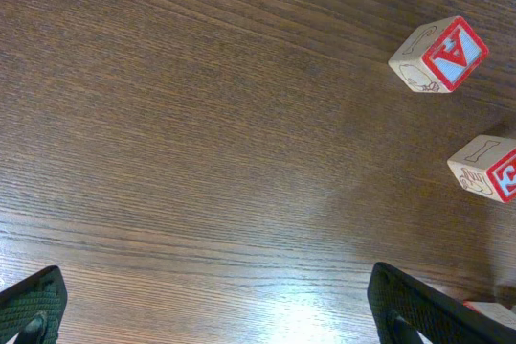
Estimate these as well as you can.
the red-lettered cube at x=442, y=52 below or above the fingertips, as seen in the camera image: above
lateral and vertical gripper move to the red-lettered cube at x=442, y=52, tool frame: 0.125 m to the right, 0.057 m up
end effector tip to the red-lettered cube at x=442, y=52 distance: 0.177 m
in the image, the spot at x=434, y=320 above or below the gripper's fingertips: below
